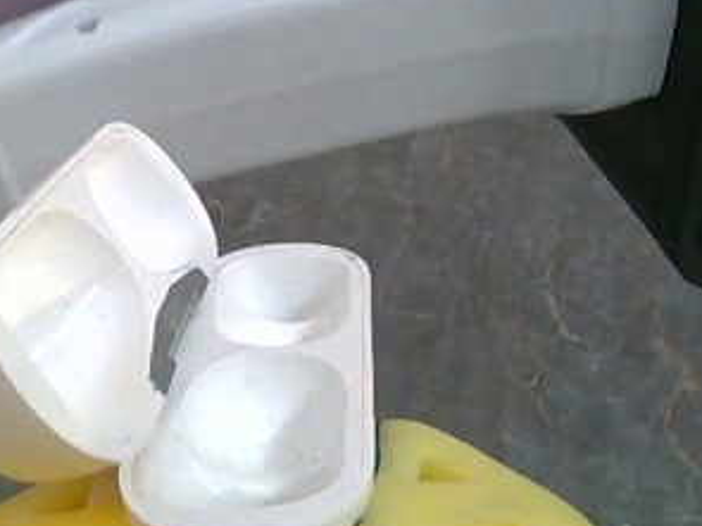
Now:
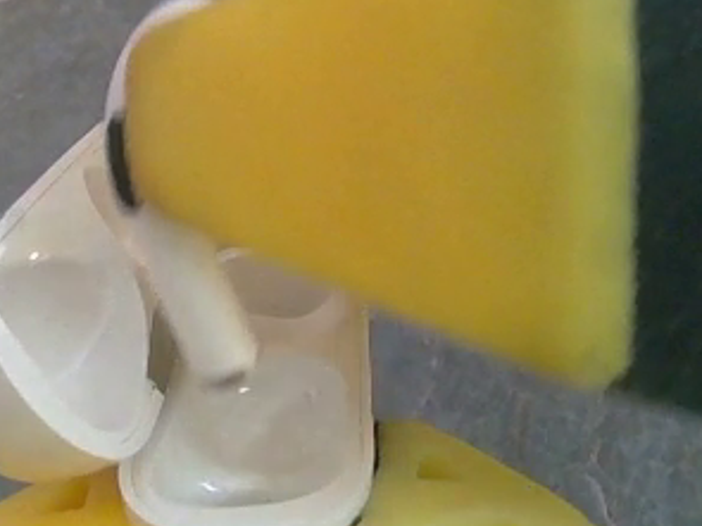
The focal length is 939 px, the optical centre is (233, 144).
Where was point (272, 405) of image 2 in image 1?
moved
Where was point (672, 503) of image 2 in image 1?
[615, 300]
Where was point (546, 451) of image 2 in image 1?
[506, 275]
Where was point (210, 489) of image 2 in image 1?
moved
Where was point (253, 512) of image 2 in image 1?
moved
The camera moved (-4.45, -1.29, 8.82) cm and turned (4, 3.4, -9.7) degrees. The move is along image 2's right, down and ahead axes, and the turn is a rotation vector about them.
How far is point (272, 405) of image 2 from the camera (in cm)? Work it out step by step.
In image 1: it moved, so can't triangulate
Estimated depth ≈ 8.3 cm
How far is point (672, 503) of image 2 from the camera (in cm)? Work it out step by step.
In image 1: (615, 300)
Lens distortion: small
Without the rotation = (615, 300) rotated by (-4, -3.4, 9.7) degrees = (521, 422)
Disparity in x = 521 − 672 = -151 px
Pixels from centre = 521 − 233 = 288 px
Depth = (focal length × move right − pixels from centre × move ahead) ÷ disparity = (939 × (-4.45) − 288 × 8.82) ÷ (-151) = (-4178.55 − 2540.16) ÷ (-151) = -6718.71 ÷ (-151) = 44.5 cm
